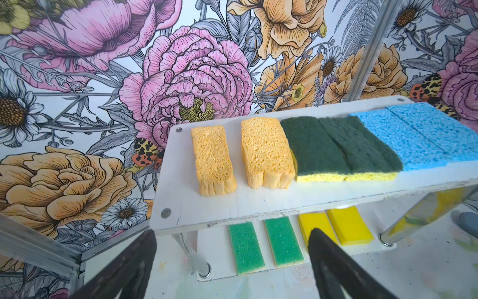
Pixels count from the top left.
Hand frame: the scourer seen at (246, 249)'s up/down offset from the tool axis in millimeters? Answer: A correction of 315 mm down.
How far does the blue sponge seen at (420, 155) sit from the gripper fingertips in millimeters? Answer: About 298 mm straight-line.
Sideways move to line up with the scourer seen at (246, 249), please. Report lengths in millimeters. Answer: About 36 mm right.
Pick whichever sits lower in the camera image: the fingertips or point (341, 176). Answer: The fingertips are lower in the camera image.
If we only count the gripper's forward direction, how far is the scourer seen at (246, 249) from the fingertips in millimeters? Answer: 199 mm in the pointing direction.
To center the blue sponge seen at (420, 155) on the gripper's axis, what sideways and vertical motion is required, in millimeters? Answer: It's 263 mm right and 29 mm down in the gripper's frame.
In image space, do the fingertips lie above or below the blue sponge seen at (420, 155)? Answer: In the picture, the fingertips are below the blue sponge seen at (420, 155).
